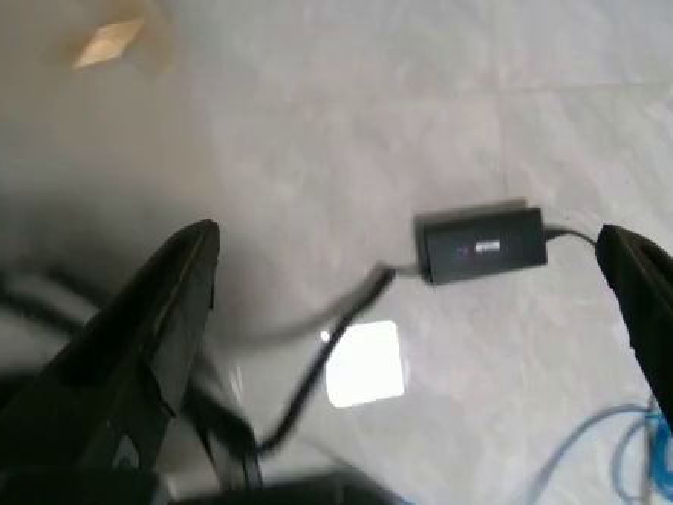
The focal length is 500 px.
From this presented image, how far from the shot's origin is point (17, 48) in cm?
71.6

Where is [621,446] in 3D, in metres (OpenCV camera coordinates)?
(0.496, 0.337, 0.835)

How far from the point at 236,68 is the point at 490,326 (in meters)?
0.560

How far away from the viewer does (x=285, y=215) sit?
763 millimetres

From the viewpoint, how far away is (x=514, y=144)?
794 mm

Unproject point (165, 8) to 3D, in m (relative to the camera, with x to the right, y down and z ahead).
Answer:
(-0.243, -0.350, 0.732)

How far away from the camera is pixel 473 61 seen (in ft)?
2.580

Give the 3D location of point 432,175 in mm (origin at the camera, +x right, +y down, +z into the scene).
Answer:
(151, -122, 781)

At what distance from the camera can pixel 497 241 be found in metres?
0.747

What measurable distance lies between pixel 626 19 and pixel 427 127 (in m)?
0.409

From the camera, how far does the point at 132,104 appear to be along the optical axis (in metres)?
0.732

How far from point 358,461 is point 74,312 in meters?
0.482

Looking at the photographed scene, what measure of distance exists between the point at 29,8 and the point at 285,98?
36.2cm

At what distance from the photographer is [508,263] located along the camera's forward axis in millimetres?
754

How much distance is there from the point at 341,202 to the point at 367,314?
0.583 feet

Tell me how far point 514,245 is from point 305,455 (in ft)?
1.502

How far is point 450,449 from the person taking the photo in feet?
2.643

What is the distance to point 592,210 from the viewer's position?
81.2 cm
